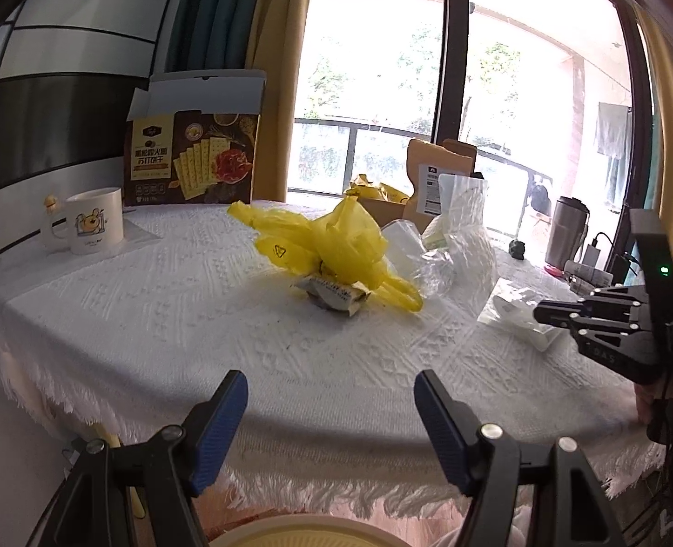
cracker box (x, y) = <193, 156>
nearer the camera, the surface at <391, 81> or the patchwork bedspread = not found
